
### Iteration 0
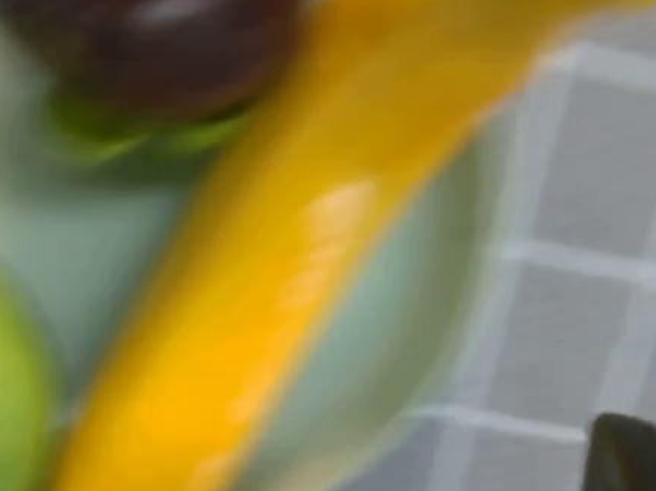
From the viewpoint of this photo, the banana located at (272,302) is 183 millimetres away.
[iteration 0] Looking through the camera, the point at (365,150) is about 176 millimetres away.

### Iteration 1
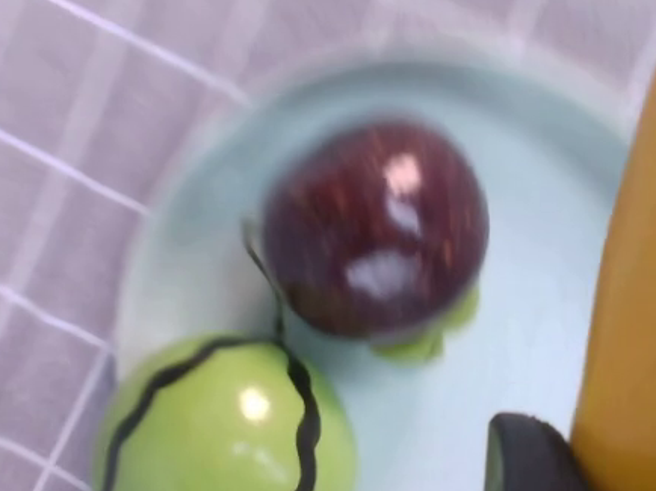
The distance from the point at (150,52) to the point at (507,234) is 136 millimetres.
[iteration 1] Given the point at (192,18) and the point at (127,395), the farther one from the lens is the point at (192,18).

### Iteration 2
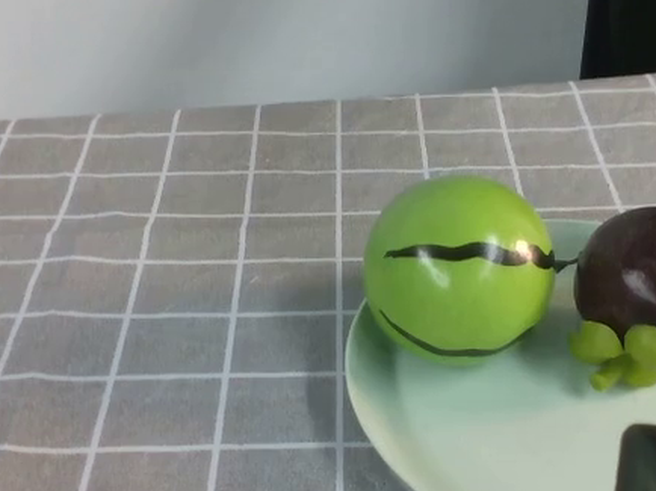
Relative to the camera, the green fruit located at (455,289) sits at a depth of 357 millimetres.
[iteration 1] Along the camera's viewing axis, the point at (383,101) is 295 millimetres out.
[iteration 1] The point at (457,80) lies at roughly 289 millimetres from the camera.
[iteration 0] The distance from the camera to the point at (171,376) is 185 millimetres.
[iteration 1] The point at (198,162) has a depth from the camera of 304 millimetres.
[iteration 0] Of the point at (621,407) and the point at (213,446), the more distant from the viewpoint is the point at (621,407).
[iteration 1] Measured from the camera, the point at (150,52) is 319 millimetres away.
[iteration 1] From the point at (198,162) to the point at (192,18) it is 50 millimetres.
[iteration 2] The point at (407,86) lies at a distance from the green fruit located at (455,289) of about 482 millimetres.
